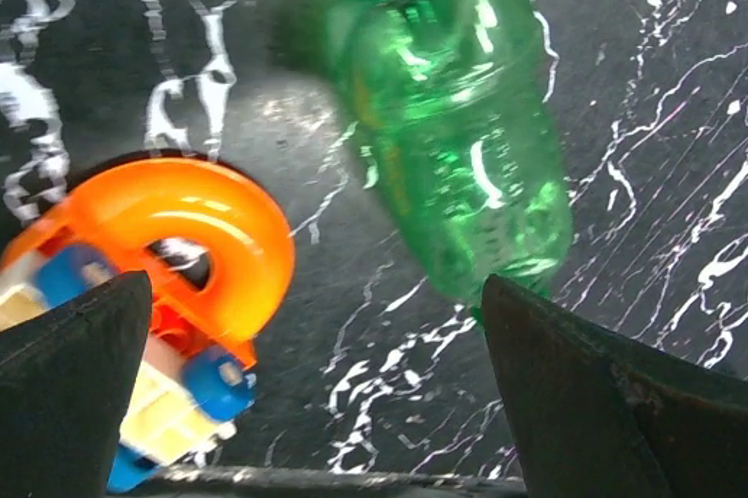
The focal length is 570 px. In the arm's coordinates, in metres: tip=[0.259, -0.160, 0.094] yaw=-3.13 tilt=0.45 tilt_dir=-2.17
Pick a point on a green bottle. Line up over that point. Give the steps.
Green bottle: at (434, 49)
Spot straight below the gripper: (262, 172)
Gap right in the picture ≈ 0.039 m
Gap up in the picture ≈ 0.055 m
Picture right, in the arm's axes = (cos(yaw), sin(yaw)) = (cos(-3.13), sin(-3.13)) = (-1.000, -0.012)
Picture up, in the arm's axes = (-sin(yaw), cos(yaw)) = (0.012, -1.000)
Move = gap right × picture right + gap up × picture up = 0.039 × (-1.000, -0.012) + 0.055 × (0.012, -1.000) = (-0.038, -0.055) m
Goal = tip + move = (0.259, -0.160) + (-0.038, -0.055) = (0.221, -0.215) m
Length of the move = √((-0.038)² + (-0.055)²) = 0.067 m
Lined up already (within 0.02 m)? 0.067 ≥ 0.02, so no
